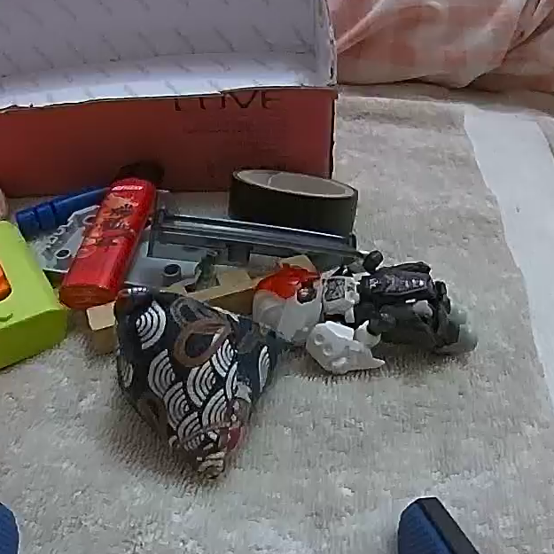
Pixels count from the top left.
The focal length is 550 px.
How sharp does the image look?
A bit soft and grainy.
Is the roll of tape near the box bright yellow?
No, it's dark, nearly black.
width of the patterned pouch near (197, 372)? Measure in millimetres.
37
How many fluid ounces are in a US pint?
There are 16 US fluid ounces in a US pint.
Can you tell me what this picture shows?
A jumble of small items, including a patterned fabric pouch, toy-like figure parts, a red lighter-like object and a roll of tape, lies on a pale textured cloth in front of an open box.
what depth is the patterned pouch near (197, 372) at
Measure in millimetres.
127
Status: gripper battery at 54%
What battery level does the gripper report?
The gripper battery is at 54%.
